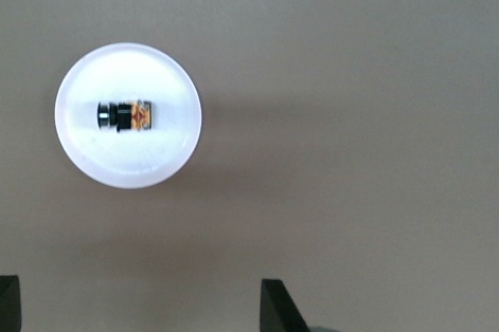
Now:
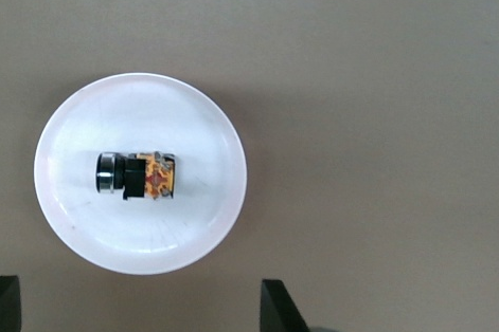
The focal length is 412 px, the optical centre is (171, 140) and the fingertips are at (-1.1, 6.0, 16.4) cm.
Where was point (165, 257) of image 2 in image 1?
[149, 175]
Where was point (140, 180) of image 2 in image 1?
[127, 118]
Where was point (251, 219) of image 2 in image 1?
[208, 147]
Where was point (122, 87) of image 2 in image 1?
[112, 55]
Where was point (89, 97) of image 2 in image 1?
[90, 63]
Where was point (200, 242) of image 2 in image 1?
[173, 163]
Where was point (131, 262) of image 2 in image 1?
[126, 180]
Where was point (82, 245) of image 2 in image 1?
[90, 169]
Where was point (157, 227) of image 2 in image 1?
[143, 155]
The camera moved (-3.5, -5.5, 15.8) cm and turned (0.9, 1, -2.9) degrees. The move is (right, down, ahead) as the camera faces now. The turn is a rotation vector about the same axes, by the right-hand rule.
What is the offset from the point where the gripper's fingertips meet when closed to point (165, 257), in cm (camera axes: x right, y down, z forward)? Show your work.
In image 1: (149, 175)
Lens distortion: small
With the camera's turn undone = (149, 175) rotated by (-0.9, -1, 2.9) degrees = (140, 180)
Parallax in y = 180 − 257 = -77 px
Pixels from centre = 180 − 140 = 40 px
Depth = (focal length × move down − pixels from centre × move ahead) ÷ parallax = (412 × (-5.5) − 40 × 15.8) ÷ (-77) = (-2266 − 632) ÷ (-77) = -2898 ÷ (-77) = 37.6 cm
Right of the camera = (x − centre x) × depth ÷ focal length = (165 − 171) × 37.6 ÷ 412 = -0.5 cm
Down from the camera = (y − centre y) × depth ÷ focal length = (257 − 140) × 37.6 ÷ 412 = 10.7 cm
Offset = (right, down, depth) − fingertips = (-0.5, 10.7, 37.6) − (-1.1, 6.0, 16.4) = (0.6, 4.7, 21.2) cm
Would closing now pinch that exact spot? no
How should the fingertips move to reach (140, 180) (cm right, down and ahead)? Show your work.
In image 1: (127, 118)
Lens distortion: small
With the camera's turn undone = (127, 118) rotated by (-0.9, -1, 2.9) degrees = (121, 122)
Parallax in y = 122 − 180 = -58 px
Pixels from centre = 122 − 140 = -18 px
Depth = (focal length × move down − pixels from centre × move ahead) ÷ parallax = (412 × (-5.5) − (-18) × 15.8) ÷ (-58) = (-2266 − (-284.4)) ÷ (-58) = -1981.6 ÷ (-58) = 34.2 cm
Right of the camera = (x − centre x) × depth ÷ focal length = (140 − 171) × 34.2 ÷ 412 = -2.6 cm
Down from the camera = (y − centre y) × depth ÷ focal length = (180 − 140) × 34.2 ÷ 412 = 3.3 cm
Offset = (right, down, depth) − fingertips = (-2.6, 3.3, 34.2) − (-1.1, 6.0, 16.4) = (-1.5, -2.7, 17.8) cm
Would closing now pinch that exact spot? no
